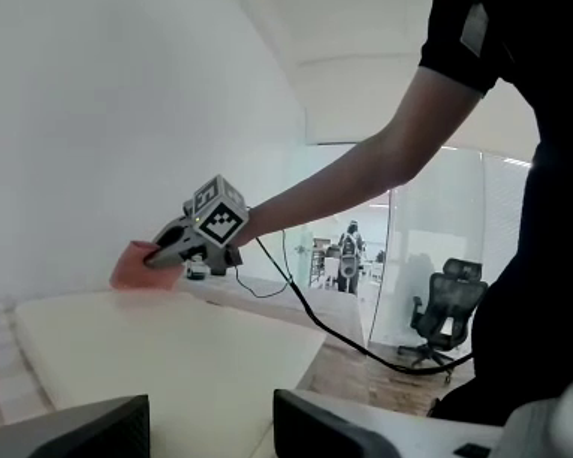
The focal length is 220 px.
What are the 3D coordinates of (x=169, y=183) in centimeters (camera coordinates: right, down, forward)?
(-39.8, -17.7, 73.4)

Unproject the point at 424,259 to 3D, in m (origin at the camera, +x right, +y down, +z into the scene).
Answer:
(1.605, 0.290, 2.597)

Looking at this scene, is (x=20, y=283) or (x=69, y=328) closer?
(x=69, y=328)

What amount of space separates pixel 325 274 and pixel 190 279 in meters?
2.274

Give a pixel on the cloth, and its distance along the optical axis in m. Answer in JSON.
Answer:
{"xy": [132, 267], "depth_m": 0.328}

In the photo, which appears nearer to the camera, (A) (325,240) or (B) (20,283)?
(B) (20,283)

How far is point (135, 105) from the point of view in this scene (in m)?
0.577

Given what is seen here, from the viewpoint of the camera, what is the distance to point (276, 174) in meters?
1.706

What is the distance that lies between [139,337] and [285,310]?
43.4cm

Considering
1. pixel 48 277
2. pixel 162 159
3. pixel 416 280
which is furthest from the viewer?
pixel 416 280

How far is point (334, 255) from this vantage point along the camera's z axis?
2.872 m

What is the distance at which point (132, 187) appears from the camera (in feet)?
1.914

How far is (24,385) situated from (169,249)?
0.952 ft

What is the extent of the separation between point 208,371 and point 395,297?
2.846m

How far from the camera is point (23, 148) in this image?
0.927ft

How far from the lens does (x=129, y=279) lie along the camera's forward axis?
1.068 feet

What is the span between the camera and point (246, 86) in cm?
124.6

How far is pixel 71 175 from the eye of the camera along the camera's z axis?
400 millimetres
